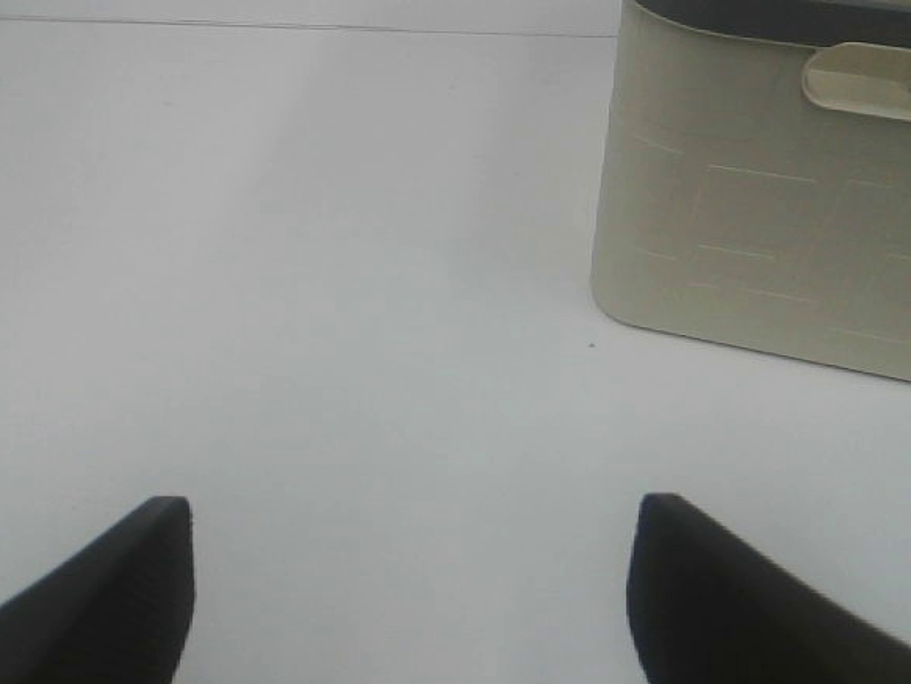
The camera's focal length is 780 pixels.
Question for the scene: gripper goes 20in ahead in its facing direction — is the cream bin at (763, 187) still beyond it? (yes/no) no
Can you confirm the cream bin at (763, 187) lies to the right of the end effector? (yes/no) yes
